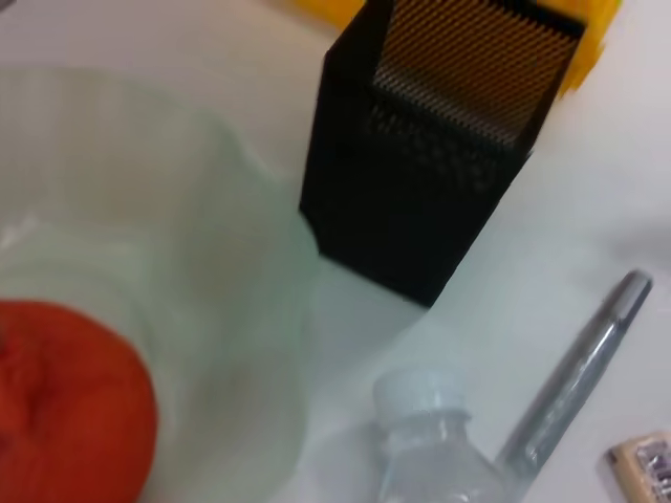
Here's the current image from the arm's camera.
> What distance is the plate from the camera at, in cm?
27.8
> How wide is the glue stick from the gripper's point of view, in cm?
1.9
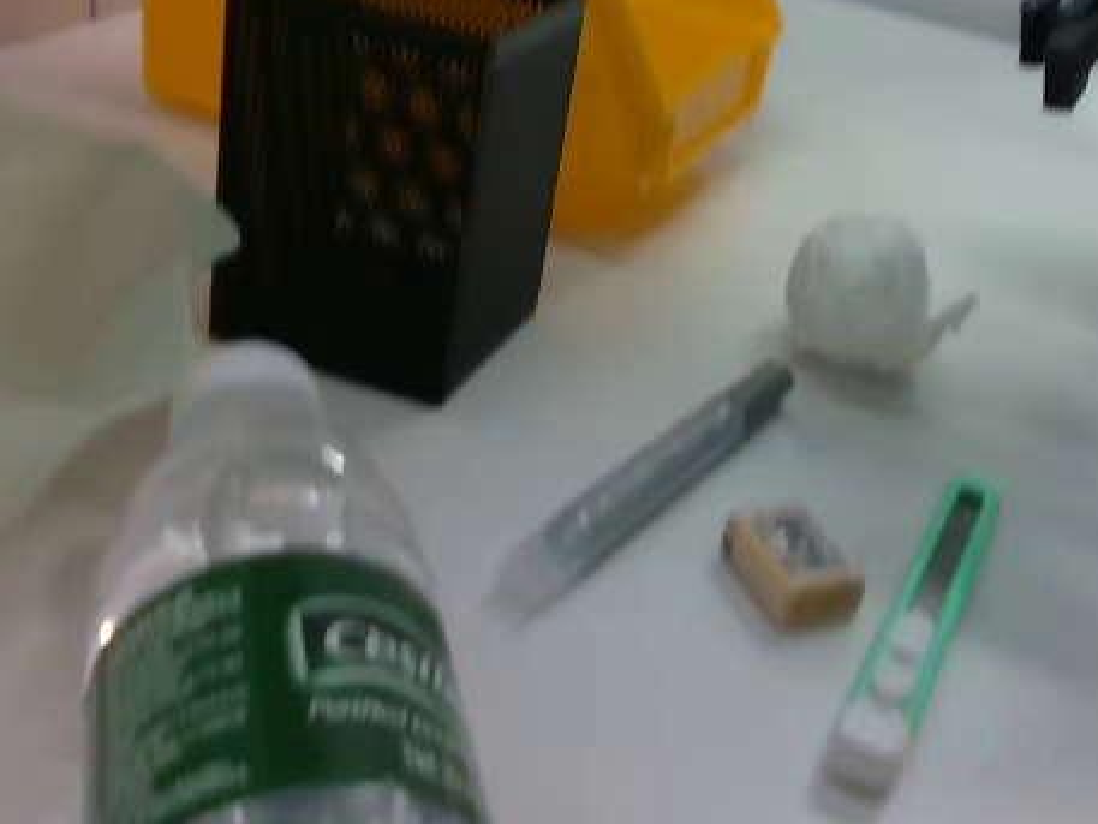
> What distance is the ball from the camera at, in cm?
44.5
> How wide is the ball from the gripper's point of view, in cm?
5.3
